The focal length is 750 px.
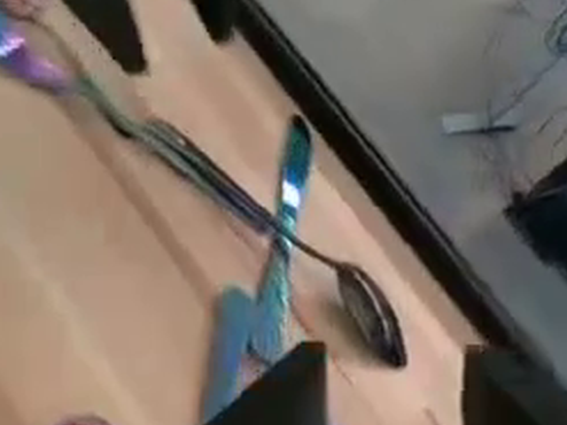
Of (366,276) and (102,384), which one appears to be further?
(366,276)

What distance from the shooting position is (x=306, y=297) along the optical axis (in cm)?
41.4

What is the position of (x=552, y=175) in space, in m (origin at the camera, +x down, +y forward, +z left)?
(-0.124, 2.478, -0.913)

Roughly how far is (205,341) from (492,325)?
234 millimetres

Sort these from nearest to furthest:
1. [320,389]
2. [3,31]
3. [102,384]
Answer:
[320,389], [102,384], [3,31]

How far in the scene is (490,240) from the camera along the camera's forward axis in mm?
2333

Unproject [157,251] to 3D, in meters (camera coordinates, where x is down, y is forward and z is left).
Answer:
(0.020, 0.370, 0.061)

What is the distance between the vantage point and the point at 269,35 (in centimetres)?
56.6

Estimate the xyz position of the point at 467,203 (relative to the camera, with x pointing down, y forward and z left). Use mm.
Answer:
(-29, 2386, -598)

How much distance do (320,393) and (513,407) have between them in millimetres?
23

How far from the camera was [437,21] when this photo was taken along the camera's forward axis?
130.85 inches

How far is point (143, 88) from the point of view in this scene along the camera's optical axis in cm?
45.5

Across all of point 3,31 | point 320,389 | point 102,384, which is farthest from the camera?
point 3,31

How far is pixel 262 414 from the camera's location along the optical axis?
0.259ft

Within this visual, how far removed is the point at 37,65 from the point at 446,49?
2940mm

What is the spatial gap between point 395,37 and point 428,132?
1.836 feet

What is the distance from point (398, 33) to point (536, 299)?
1.249m

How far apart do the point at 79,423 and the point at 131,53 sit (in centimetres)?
14.2

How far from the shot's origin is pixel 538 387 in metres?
0.086

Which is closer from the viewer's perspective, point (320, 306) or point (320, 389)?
point (320, 389)

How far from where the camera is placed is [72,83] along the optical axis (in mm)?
419

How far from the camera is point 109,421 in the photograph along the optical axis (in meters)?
0.292
